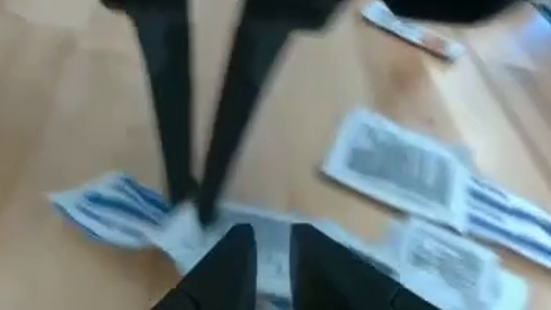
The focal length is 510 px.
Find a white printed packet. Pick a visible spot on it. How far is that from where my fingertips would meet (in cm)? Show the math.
Where the fingertips would meet: pixel (276, 250), depth ≈ 11.0 cm
White printed packet: pixel (393, 164), depth ≈ 20.5 cm
Forward = object depth - fingertip depth = 20.5 - 11.0 = 9.5 cm
Right of the fingertips ≈ 5.7 cm
Down from the fingertips ≈ -1.8 cm
Distance = √(forward² + right² + down²) = √(9.5² + 5.7² + (-1.8)²) = 11.2 cm
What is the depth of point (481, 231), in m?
0.19
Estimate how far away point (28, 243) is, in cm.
14.2
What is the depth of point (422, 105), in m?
0.25
